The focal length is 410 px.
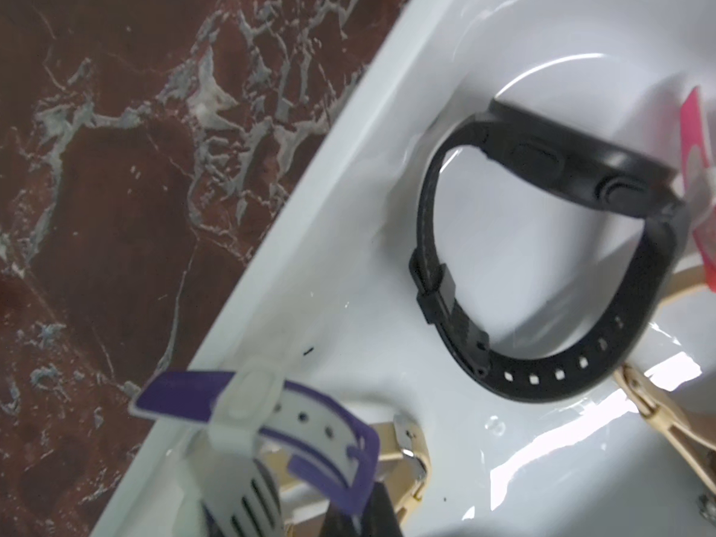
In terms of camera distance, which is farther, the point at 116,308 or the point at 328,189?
the point at 116,308

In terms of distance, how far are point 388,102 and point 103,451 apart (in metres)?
0.194

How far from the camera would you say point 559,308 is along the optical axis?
0.417ft

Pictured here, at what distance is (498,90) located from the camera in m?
0.116

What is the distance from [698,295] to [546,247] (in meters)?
0.044

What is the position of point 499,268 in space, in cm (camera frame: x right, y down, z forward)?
(4.5, 0.0, 12.8)

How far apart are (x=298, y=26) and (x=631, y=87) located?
0.100 meters

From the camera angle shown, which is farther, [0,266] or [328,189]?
[0,266]

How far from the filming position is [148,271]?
16.0 centimetres

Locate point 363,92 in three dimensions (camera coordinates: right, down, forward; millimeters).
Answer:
(1, -28, 69)

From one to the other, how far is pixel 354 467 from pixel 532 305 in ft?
0.268

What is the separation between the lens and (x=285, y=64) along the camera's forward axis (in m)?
0.135

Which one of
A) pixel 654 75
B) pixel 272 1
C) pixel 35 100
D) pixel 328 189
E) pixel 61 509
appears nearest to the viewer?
pixel 328 189

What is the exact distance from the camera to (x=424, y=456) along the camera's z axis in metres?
0.130

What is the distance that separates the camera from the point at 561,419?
0.134m

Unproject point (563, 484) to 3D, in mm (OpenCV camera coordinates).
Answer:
(70, 69, 138)

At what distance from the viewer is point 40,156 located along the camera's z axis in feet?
0.529

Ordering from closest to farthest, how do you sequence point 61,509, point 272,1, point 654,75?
point 654,75 → point 272,1 → point 61,509

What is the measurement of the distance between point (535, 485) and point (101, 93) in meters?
0.205

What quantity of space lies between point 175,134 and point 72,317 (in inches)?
3.48

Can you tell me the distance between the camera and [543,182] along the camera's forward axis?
0.088 meters

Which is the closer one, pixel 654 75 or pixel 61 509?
pixel 654 75

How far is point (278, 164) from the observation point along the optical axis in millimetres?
142
